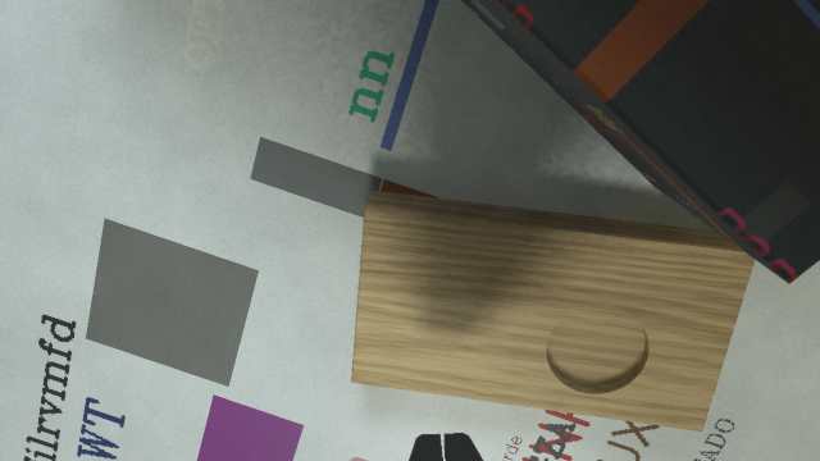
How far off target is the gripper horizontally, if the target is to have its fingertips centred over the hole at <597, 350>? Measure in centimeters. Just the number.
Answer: 3.7
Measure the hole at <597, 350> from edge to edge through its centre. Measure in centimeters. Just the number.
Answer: 2.3
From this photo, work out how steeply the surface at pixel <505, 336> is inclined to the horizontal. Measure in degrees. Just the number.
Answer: 0
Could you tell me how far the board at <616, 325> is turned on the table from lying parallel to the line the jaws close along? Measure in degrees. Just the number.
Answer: 8
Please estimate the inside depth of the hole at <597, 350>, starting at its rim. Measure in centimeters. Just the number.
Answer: 0.3
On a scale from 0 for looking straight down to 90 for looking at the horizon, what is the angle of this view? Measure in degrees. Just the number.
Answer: 18
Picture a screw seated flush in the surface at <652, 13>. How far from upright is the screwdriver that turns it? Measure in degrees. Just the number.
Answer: 0
